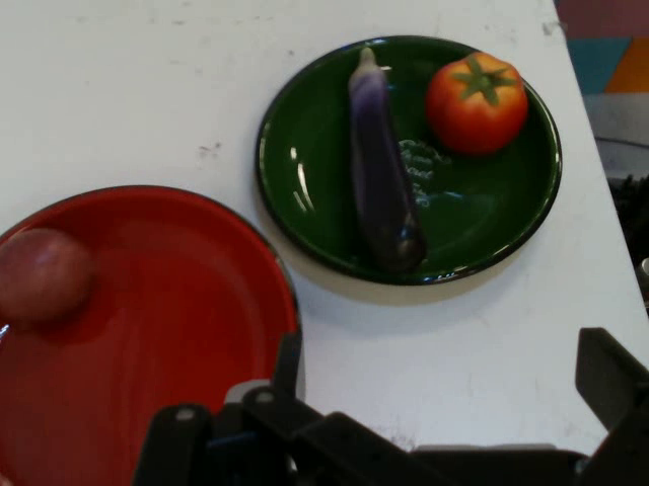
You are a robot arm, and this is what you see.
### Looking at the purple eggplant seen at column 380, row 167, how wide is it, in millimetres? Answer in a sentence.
The real-world width of the purple eggplant seen at column 380, row 167 is close to 36 millimetres.

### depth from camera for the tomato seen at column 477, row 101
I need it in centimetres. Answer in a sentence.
The distance between the lens and the tomato seen at column 477, row 101 is 44.0 centimetres.

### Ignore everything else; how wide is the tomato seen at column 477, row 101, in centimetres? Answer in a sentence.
Width-wise, the tomato seen at column 477, row 101 comes in at 7.1 centimetres.

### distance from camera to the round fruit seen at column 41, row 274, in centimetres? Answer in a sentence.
In camera coordinates, the round fruit seen at column 41, row 274 has a depth of 39.8 centimetres.

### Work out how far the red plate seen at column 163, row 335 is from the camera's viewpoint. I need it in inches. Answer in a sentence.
Measured from the camera, the red plate seen at column 163, row 335 is 16.8 inches away.

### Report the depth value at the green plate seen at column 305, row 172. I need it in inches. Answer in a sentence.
The distance from the camera to the green plate seen at column 305, row 172 is 19.2 inches.

